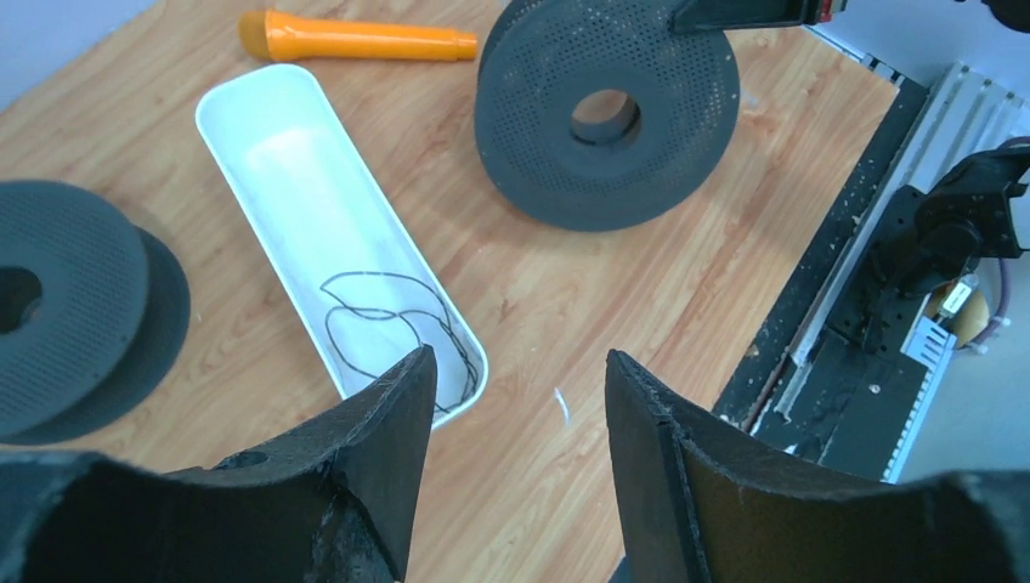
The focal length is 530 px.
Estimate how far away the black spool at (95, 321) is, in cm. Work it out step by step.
Real size ~ 18.5 cm
Edges: (95, 196), (95, 429)
Size in the image = 429 - 196 = 233 px
Distance = focal length * real size / size in the image = 530 * 18.5 / 233 = 42.1 cm
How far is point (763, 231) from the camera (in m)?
0.535
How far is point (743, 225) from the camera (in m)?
0.535
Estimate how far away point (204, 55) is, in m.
0.536
